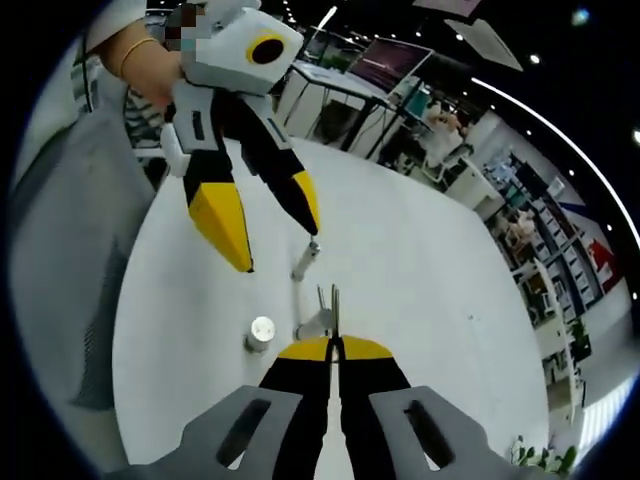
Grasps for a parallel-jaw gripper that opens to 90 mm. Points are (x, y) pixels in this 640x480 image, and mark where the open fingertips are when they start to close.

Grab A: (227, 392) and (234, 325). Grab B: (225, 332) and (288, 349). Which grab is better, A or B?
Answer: B

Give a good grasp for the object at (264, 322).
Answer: [[238, 323], [279, 349]]

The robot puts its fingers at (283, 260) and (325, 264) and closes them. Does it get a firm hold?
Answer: Yes

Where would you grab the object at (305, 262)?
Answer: [[296, 252], [314, 272]]

